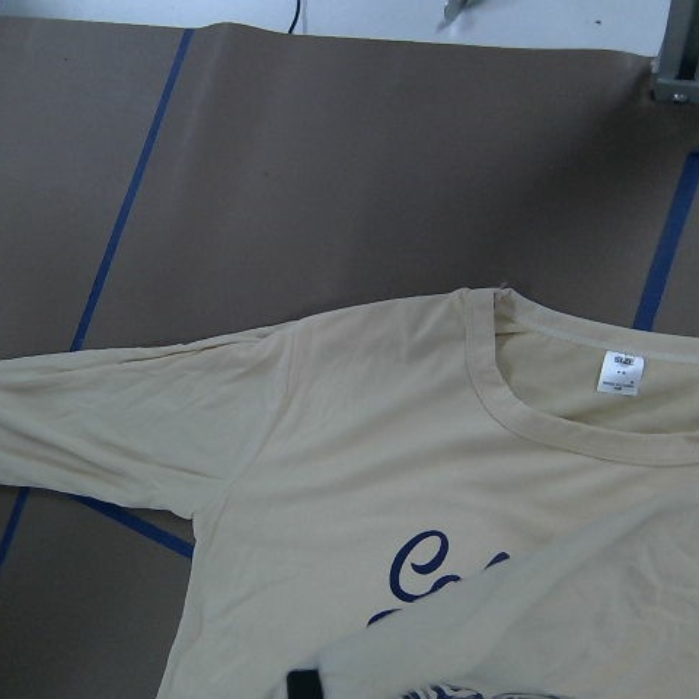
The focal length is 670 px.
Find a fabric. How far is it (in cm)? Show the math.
Pixel: (360, 457)
Edge pixels: (258, 329), (307, 656)
Span in pixels = √((307 - 258)² + (656 - 329)²) = 331 px
Real span ≈ 22.2 cm
Distance = focal length · real span / span in pixels = 670 · 22.2 / 331 = 44.9 cm
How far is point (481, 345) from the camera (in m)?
0.42
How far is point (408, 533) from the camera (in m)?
0.42
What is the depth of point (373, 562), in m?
0.43
